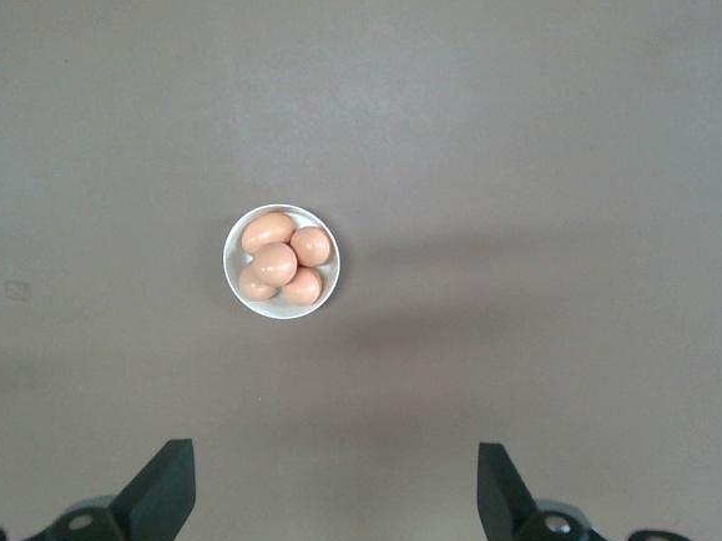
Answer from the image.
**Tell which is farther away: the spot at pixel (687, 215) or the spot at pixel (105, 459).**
spot at pixel (105, 459)

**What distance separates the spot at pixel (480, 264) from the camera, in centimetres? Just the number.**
53.1

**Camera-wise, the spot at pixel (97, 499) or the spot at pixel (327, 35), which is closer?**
spot at pixel (327, 35)

